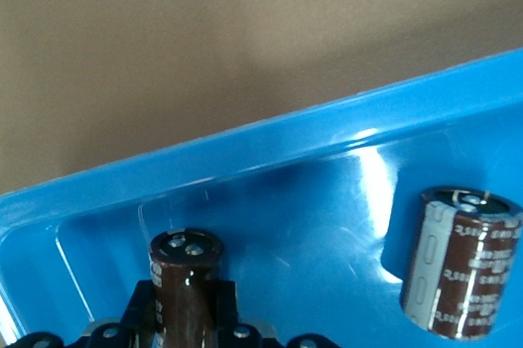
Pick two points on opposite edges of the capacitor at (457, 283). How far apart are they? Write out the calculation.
Physical size: about 5.2 cm
Endpoints: (447, 337), (475, 190)
Size in pixels = sqrt((475 - 447)^2 + (337 - 190)^2) = 150 px
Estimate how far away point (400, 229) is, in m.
0.151
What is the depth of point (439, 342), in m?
0.164
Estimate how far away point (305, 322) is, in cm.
17.2
